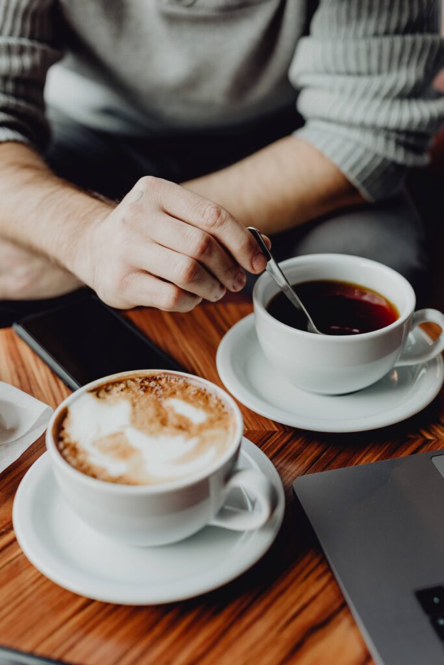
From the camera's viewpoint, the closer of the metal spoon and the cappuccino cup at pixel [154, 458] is the cappuccino cup.
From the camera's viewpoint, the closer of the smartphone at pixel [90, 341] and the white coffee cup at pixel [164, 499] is the white coffee cup.
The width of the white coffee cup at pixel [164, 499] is 11.4 cm.
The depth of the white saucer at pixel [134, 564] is 49.3 cm.
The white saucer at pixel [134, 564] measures 13.5 cm across.
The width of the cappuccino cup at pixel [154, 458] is 9.6 cm.
